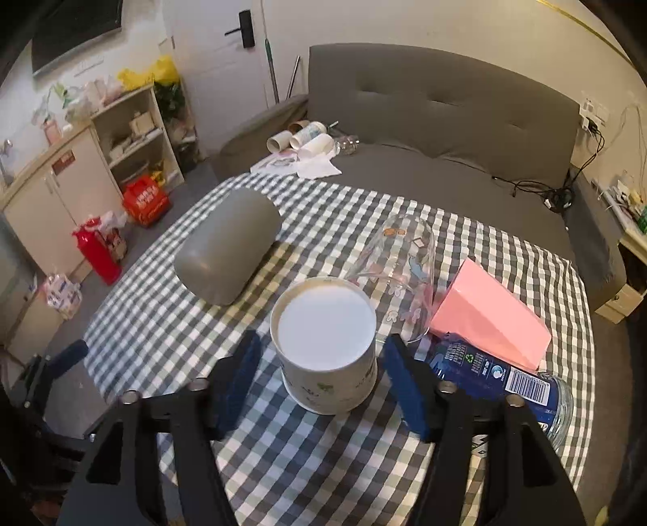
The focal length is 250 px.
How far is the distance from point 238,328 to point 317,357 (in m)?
0.12

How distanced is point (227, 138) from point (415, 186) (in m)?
0.66

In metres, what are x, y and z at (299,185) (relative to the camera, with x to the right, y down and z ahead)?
(-0.035, -0.128, 0.352)

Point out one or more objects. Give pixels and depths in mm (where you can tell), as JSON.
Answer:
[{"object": "white paper cup", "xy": [326, 348], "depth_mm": 111}, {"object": "clear glass", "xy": [398, 267]}, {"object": "grey cylinder", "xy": [229, 247], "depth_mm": 196}, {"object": "blue-labelled bottle", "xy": [506, 382], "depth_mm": 100}, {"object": "pink box", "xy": [489, 320], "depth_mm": 138}]

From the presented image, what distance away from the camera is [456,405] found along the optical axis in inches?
2.42

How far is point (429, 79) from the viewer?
0.66 meters

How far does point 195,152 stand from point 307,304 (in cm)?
210.4

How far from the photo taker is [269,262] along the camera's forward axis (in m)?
0.26

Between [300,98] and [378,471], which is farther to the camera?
[300,98]

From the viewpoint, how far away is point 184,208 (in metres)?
1.31

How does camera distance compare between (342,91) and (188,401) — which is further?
(342,91)

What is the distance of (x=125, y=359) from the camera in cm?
18.7

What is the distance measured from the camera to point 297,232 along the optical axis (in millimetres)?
286

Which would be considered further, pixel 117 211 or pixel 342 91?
pixel 117 211

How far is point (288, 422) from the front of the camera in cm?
15.6

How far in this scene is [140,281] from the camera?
254mm

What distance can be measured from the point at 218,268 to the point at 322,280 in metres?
0.10

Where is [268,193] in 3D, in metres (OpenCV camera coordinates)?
(-0.081, -0.115, 0.347)
